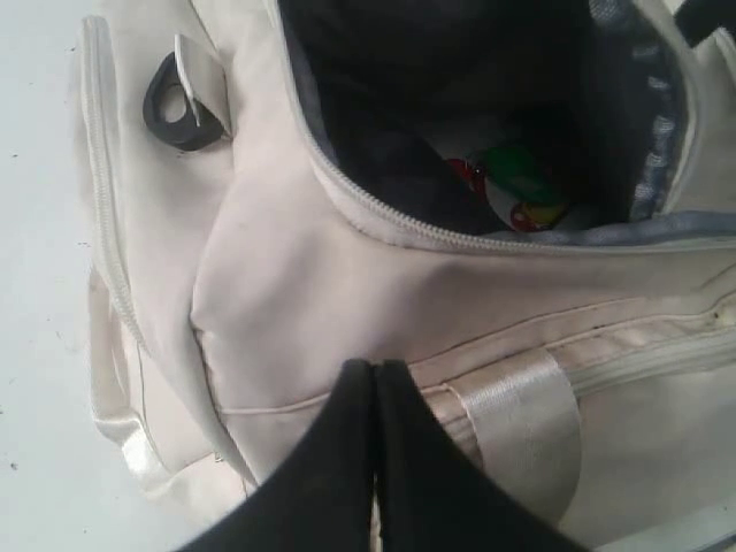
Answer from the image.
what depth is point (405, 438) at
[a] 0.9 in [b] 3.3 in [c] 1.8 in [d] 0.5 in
b
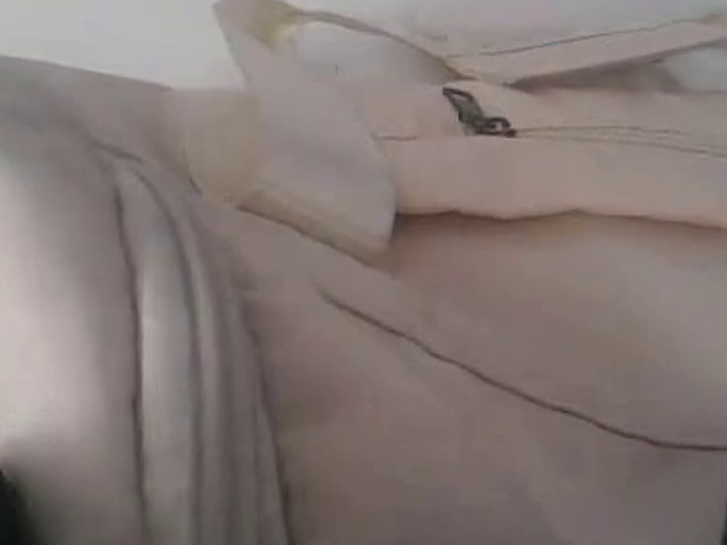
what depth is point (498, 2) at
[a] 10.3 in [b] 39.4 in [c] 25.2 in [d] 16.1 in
d
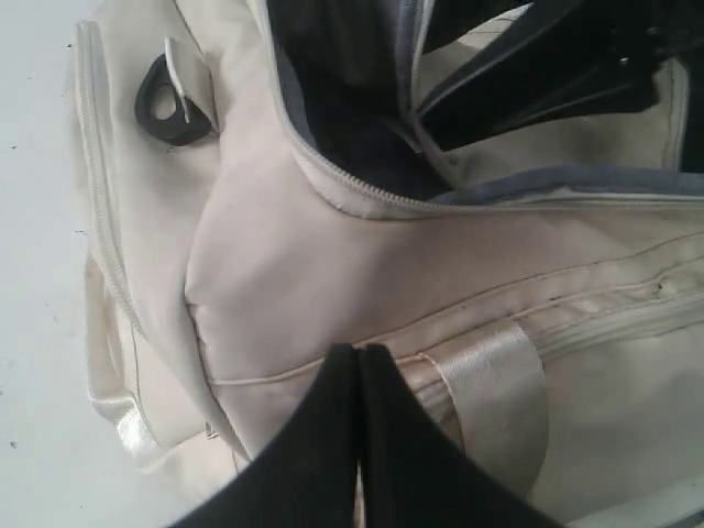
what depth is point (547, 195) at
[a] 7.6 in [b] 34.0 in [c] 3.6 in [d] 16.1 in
a
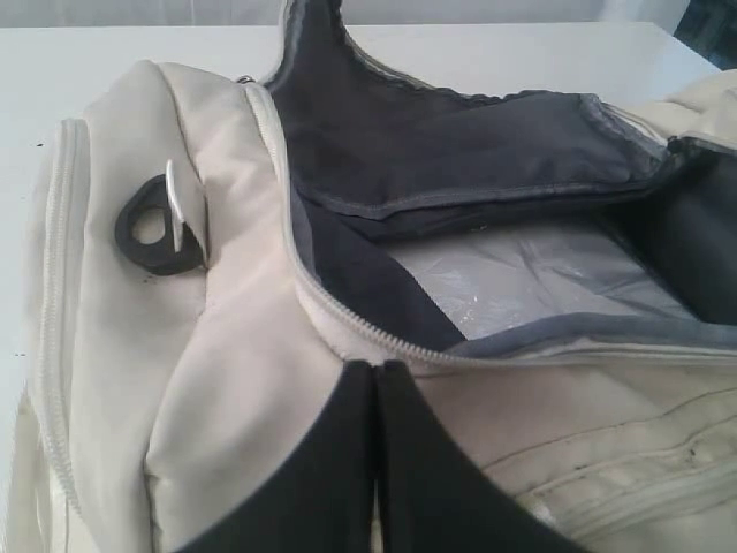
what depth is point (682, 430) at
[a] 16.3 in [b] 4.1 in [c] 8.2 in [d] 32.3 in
c
